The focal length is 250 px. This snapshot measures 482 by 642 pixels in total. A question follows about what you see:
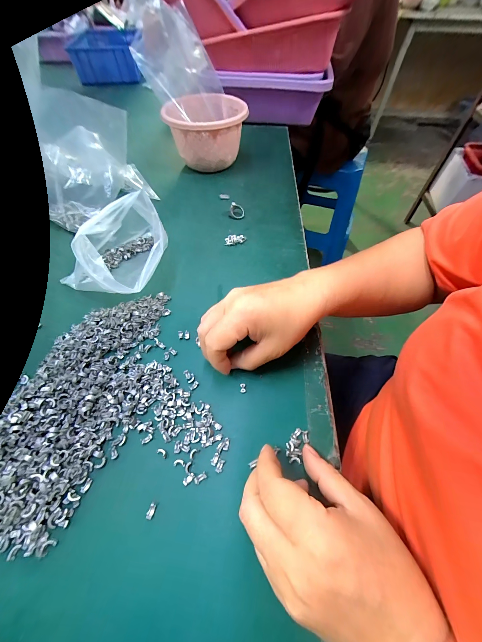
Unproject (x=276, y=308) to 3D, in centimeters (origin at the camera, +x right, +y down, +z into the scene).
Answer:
(2.9, -1.0, 20.5)

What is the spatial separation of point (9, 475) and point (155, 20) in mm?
1446

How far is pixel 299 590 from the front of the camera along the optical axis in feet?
0.429

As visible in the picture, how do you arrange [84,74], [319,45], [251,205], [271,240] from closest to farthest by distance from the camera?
[271,240] → [251,205] → [319,45] → [84,74]

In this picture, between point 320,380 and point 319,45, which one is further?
point 319,45

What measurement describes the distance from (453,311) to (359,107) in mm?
977

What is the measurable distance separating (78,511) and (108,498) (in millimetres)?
22

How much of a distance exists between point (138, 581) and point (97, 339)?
20.2cm

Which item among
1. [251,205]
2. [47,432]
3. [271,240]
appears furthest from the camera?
[251,205]

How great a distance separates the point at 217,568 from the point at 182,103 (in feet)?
2.175

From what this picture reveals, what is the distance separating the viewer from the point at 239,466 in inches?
8.15

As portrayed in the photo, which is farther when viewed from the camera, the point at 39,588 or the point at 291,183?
the point at 291,183

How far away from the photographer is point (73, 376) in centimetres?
23.8

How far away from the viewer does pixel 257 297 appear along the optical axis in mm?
207

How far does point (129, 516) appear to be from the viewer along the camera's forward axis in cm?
18.9

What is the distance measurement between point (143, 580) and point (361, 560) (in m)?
0.145

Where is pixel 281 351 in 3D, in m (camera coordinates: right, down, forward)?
(0.036, 0.027, 0.222)

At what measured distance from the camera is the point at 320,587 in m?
0.127

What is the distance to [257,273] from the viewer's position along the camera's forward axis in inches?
13.30

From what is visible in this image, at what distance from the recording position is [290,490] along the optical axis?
15.4 cm

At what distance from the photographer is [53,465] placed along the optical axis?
0.202 metres

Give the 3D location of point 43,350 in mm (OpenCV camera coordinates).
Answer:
(-213, 32, 269)

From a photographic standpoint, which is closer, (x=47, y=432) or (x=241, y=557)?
(x=241, y=557)
